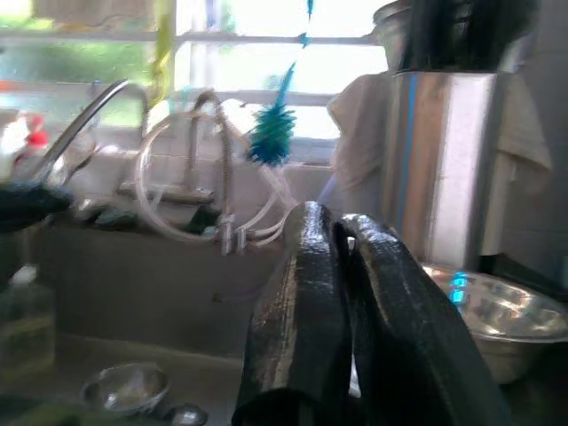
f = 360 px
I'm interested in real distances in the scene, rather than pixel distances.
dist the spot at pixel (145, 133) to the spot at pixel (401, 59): 45 cm.
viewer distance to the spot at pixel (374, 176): 42 cm.
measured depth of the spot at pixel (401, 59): 39 cm.
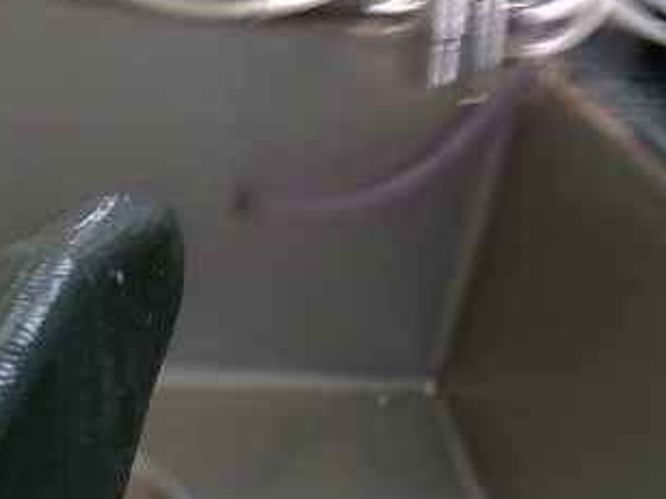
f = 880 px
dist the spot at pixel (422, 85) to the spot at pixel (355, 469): 23 cm.
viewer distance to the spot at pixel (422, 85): 32 cm.
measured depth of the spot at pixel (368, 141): 45 cm.
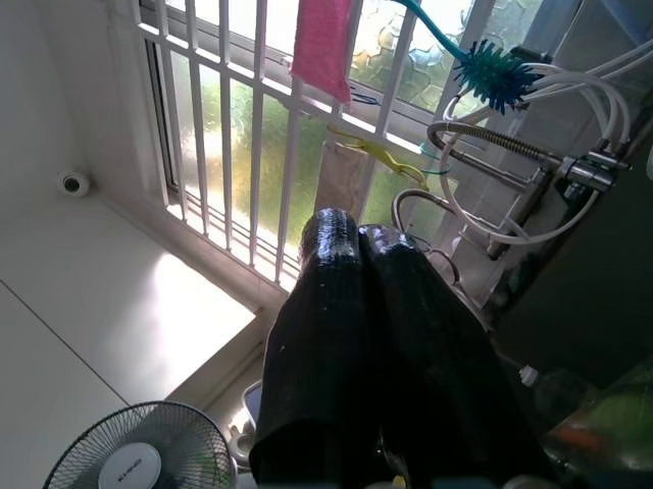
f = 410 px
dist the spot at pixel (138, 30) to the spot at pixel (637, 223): 113 cm.
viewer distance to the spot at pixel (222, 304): 131 cm.
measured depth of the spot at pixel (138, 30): 101 cm.
